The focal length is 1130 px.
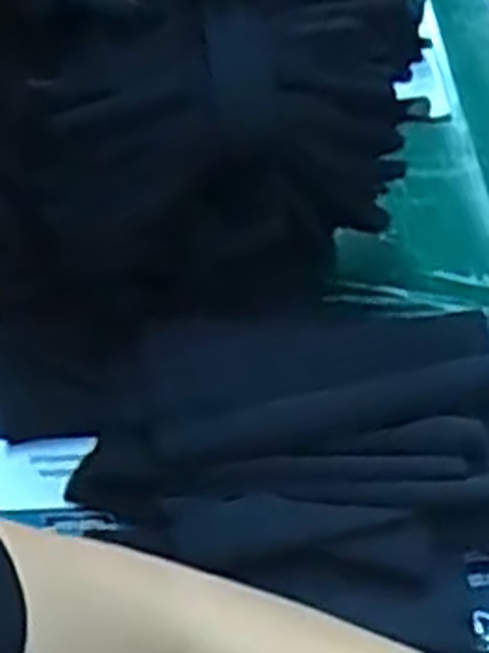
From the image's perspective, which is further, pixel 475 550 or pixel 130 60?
pixel 475 550

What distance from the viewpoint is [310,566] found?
0.479m

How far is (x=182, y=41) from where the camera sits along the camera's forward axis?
0.477 meters

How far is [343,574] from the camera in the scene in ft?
1.566

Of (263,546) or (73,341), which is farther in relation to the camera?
(73,341)

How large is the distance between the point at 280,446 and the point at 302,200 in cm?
12.1

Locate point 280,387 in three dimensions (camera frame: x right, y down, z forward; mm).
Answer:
(17, 28, 519)

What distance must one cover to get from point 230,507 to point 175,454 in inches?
1.54

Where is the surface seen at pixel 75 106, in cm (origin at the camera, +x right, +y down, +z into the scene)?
(-7.1, -9.2, 48.2)

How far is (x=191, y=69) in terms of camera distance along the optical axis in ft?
1.578

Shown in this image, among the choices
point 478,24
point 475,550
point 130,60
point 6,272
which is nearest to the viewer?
point 130,60

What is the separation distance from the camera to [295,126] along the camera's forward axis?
1.703 feet

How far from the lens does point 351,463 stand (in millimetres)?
503

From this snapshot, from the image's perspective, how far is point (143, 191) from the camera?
20.23 inches

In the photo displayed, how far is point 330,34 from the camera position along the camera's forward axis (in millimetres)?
517

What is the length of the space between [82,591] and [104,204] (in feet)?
0.730

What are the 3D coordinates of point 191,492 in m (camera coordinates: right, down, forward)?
(-0.023, 0.074, 0.497)

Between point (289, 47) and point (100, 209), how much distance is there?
0.112 m

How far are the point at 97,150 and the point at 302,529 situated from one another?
18.7 cm

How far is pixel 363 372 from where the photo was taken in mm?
518

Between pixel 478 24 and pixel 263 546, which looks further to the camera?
pixel 478 24

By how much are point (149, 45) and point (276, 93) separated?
0.073 meters

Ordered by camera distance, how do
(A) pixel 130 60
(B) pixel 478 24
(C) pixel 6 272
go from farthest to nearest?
(B) pixel 478 24
(C) pixel 6 272
(A) pixel 130 60
